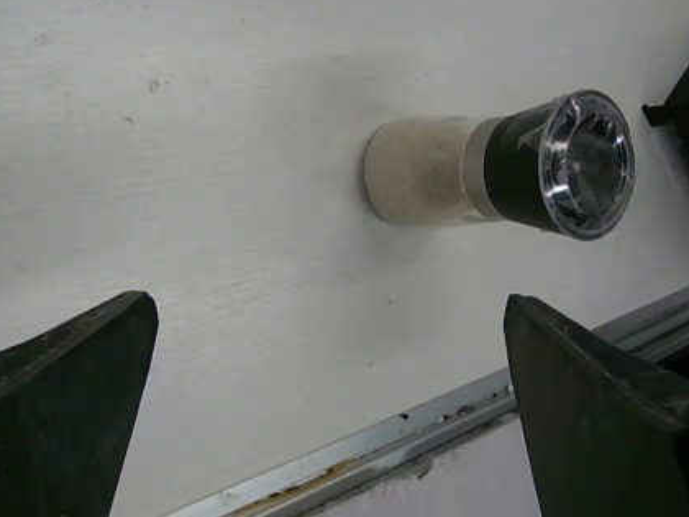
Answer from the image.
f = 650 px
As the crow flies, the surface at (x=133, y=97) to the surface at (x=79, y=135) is 0.030 m.
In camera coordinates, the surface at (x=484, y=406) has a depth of 0.436 m.
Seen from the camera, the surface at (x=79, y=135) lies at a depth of 0.280 m.
